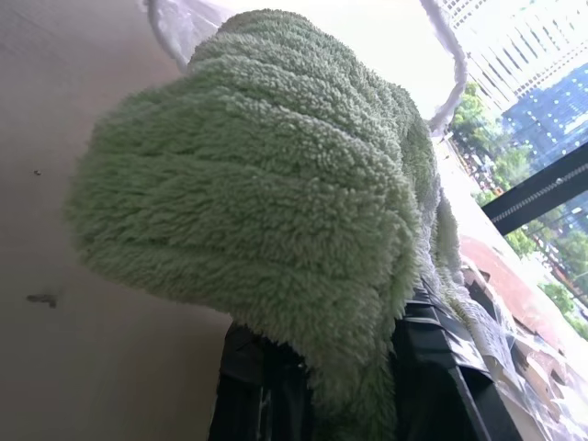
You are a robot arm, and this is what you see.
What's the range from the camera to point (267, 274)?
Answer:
5.5 centimetres
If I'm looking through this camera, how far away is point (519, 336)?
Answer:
25.7 centimetres
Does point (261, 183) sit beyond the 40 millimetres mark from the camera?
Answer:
yes
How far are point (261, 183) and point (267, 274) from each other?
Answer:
1.4 centimetres
